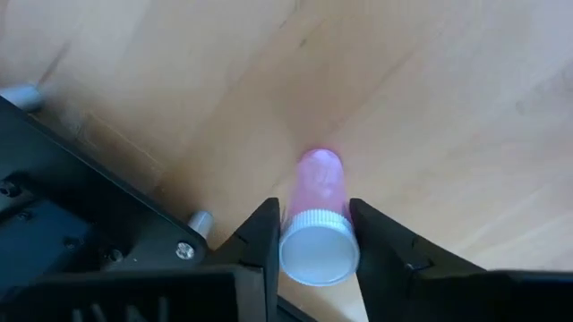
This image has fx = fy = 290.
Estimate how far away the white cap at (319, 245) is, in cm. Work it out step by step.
Physical span ≈ 2.3 cm
Opposite edges: (319, 209), (319, 285)
Apparent span = 285 - 209 = 76 px
Depth = focal length × physical span / apparent span = 290 × 2.3 / 76 = 8.8 cm
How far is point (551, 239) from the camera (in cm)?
15.3
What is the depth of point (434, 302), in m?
0.049
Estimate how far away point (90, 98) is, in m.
0.143
